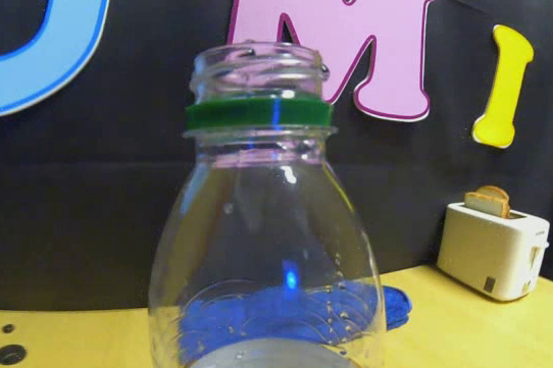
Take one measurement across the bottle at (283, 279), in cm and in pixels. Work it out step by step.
Real size ~ 6.1 cm
Endpoints: (151, 279), (378, 279)
Size in pixels = 378 - 151 = 227 px
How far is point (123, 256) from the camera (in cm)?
41.6
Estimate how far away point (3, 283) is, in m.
0.371
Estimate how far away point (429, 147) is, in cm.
50.2
